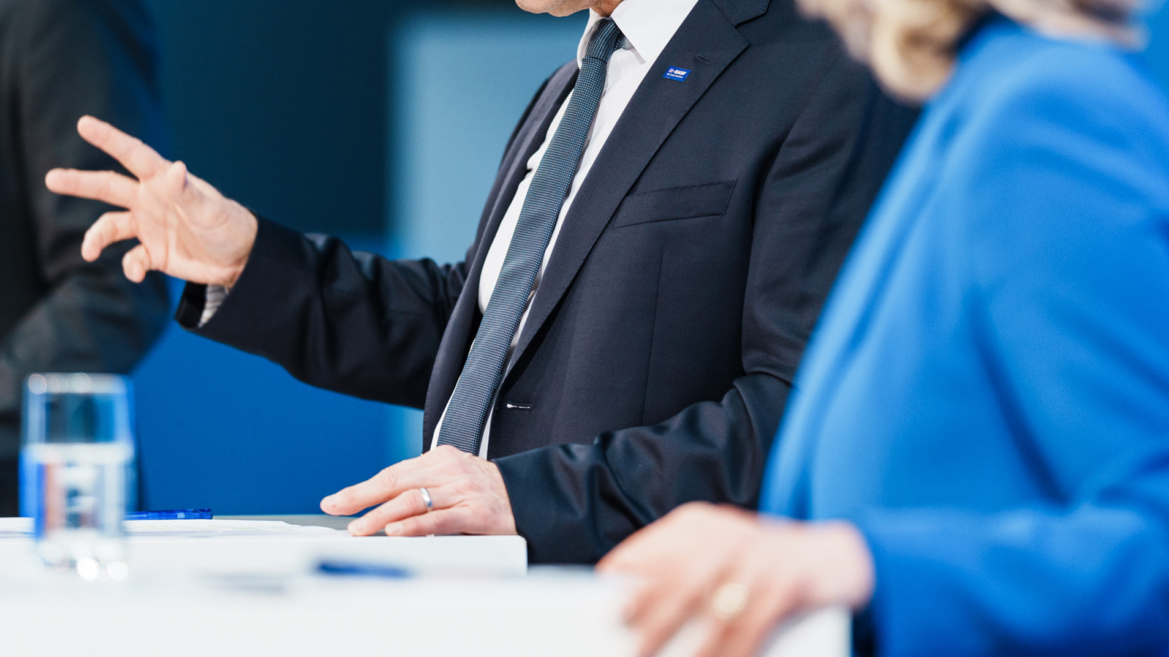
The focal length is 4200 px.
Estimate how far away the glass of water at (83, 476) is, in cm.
291.4
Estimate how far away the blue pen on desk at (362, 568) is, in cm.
272.3
